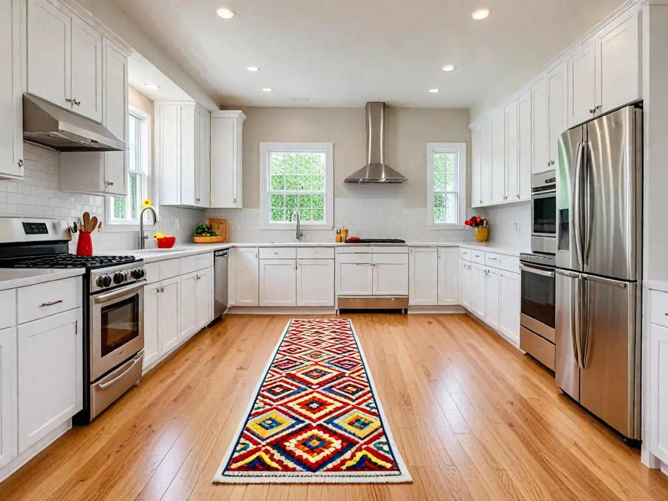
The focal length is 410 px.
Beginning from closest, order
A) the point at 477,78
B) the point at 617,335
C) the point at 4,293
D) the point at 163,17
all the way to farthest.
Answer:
the point at 4,293, the point at 617,335, the point at 163,17, the point at 477,78

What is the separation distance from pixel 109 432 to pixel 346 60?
3.81m

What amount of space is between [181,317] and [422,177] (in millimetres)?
3820

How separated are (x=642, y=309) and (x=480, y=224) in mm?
3650

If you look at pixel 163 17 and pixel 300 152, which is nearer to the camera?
pixel 163 17

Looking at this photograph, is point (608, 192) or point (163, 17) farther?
point (163, 17)

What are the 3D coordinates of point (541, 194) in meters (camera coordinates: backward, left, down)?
(-3.33, -1.70, -0.46)

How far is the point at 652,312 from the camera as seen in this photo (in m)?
1.98

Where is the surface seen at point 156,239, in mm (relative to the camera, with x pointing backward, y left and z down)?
(-4367, 1860, -117)

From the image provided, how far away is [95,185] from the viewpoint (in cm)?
310

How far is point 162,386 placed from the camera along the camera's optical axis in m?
2.97

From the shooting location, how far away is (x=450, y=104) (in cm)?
574

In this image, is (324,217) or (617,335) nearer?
(617,335)

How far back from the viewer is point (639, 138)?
2082 millimetres

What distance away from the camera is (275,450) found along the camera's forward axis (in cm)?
207

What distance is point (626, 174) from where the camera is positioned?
211cm

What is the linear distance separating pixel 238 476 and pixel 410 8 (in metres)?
3.37

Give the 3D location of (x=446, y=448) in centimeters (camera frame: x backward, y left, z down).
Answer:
(-209, -58, 102)

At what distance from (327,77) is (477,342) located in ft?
11.0

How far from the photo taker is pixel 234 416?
2466 millimetres

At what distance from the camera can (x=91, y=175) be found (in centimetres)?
309

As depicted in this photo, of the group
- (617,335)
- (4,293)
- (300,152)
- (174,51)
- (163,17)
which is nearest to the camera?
(4,293)

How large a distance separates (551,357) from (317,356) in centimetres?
185
